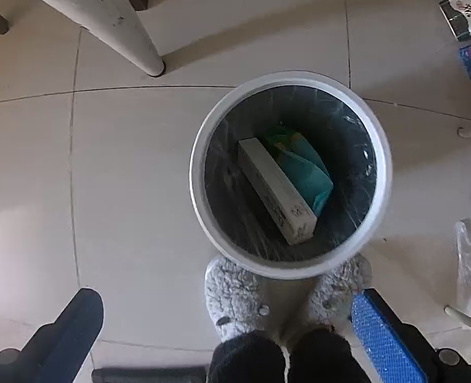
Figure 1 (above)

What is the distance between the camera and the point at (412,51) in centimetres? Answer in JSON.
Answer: {"result_cm": 61.6}
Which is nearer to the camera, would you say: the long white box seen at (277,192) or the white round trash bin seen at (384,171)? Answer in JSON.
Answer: {"result": "white round trash bin"}
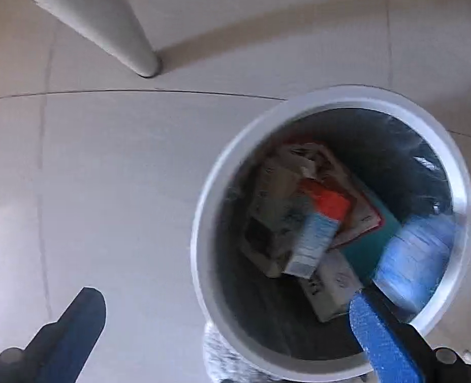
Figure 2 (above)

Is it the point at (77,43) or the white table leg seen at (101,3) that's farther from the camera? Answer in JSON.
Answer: {"result": "point at (77,43)"}
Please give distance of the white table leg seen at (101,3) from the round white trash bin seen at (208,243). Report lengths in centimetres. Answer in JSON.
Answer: {"result_cm": 21.2}
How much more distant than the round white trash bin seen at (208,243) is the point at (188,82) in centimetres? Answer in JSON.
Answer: {"result_cm": 25.0}
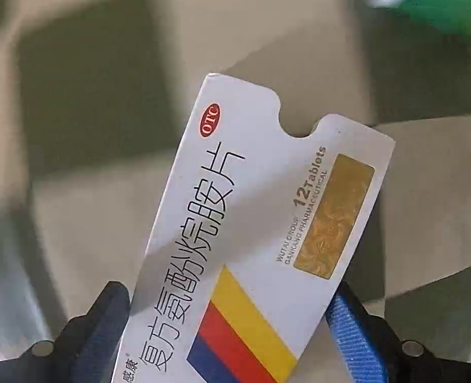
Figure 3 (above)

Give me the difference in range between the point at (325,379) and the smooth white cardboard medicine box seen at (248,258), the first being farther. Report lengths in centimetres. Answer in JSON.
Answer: {"result_cm": 2.3}
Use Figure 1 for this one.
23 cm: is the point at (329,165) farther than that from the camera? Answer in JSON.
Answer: {"result": true}
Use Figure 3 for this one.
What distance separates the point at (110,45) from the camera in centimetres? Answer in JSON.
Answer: {"result_cm": 11.1}
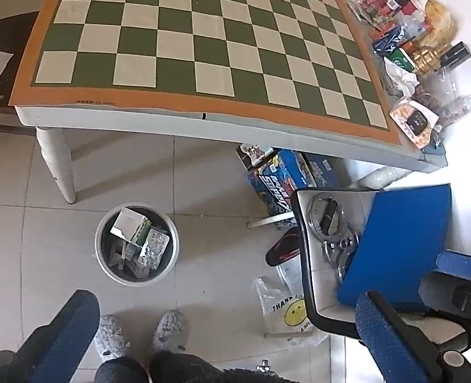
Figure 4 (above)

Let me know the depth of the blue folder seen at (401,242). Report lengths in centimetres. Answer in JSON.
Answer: {"result_cm": 85.6}
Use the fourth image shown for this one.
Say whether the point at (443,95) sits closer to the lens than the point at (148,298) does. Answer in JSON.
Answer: {"result": true}
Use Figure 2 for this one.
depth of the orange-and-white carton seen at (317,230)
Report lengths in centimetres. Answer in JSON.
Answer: {"result_cm": 28.0}
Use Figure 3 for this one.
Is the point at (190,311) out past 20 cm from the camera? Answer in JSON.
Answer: {"result": false}
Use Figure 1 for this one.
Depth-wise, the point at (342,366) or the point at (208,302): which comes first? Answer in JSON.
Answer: {"result": "point at (342,366)"}
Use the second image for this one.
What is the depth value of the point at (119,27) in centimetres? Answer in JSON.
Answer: {"result_cm": 26.2}
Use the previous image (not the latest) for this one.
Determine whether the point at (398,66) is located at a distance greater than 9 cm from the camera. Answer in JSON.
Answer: {"result": true}
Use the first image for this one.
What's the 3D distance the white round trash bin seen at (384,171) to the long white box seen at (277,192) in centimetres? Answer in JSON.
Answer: {"result_cm": 16.1}
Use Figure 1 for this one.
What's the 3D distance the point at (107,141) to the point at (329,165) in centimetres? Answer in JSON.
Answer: {"result_cm": 45.1}
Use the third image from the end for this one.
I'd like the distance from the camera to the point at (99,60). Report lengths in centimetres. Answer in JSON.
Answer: {"result_cm": 46.6}
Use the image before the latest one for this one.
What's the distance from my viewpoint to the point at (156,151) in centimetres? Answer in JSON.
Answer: {"result_cm": 11.6}
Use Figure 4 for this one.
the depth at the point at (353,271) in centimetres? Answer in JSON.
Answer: {"result_cm": 90.4}
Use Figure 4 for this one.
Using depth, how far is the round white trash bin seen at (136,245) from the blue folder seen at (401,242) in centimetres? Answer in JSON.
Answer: {"result_cm": 80.5}
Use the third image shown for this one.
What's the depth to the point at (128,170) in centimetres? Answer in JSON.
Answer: {"result_cm": 11.7}
